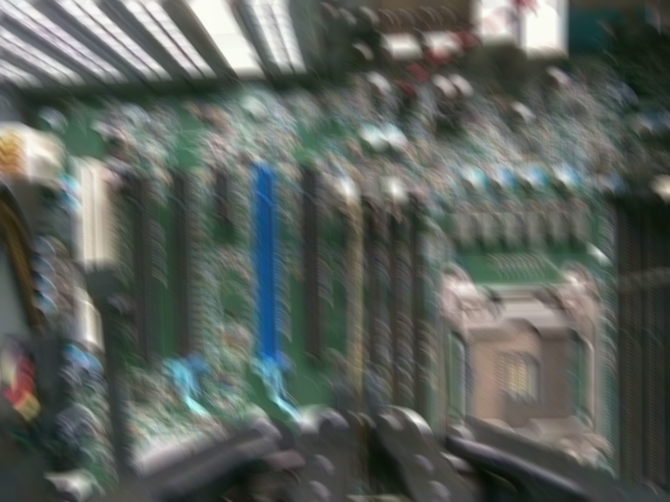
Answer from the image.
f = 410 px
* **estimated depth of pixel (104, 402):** 7.7 in.
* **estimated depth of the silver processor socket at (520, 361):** 7.5 in.
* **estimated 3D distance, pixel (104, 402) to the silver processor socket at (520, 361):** 7.8 in.
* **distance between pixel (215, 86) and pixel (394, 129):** 3.5 in.
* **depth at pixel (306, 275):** 7.7 in.
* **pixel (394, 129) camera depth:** 7.4 in.
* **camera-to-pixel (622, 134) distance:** 7.5 in.
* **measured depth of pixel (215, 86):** 7.9 in.
